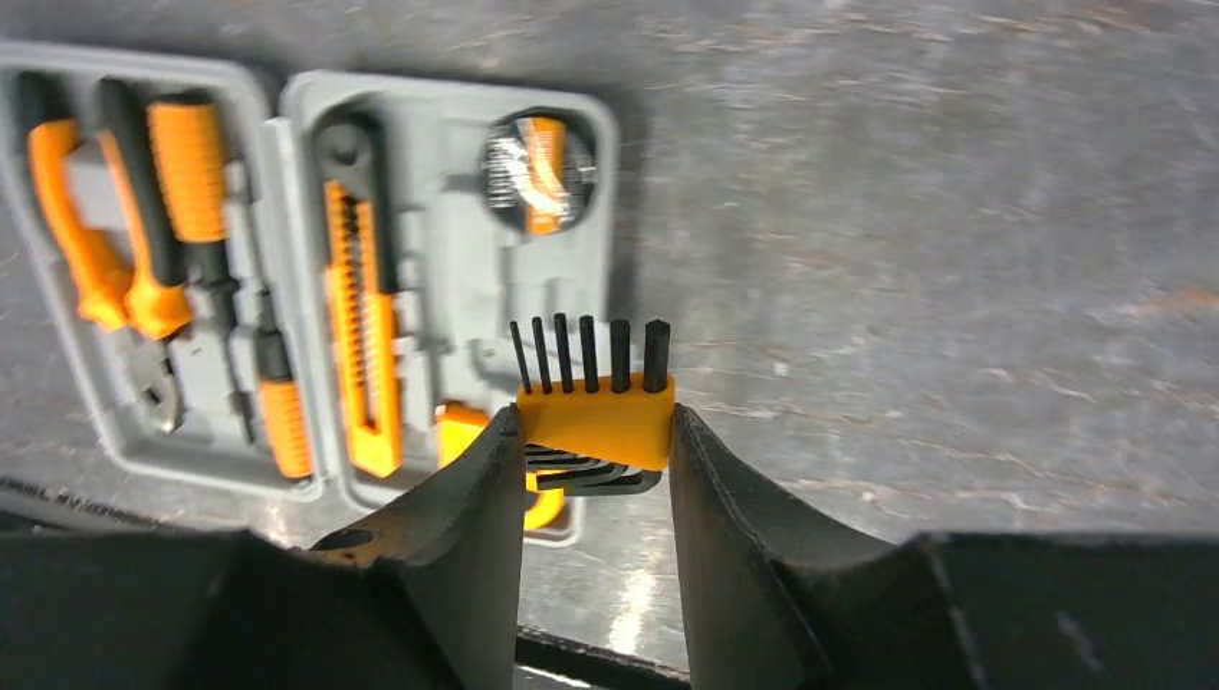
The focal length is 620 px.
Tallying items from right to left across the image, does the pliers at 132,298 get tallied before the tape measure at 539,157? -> no
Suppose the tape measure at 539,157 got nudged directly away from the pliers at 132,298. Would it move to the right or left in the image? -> right
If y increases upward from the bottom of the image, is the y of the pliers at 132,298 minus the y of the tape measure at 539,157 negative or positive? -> negative
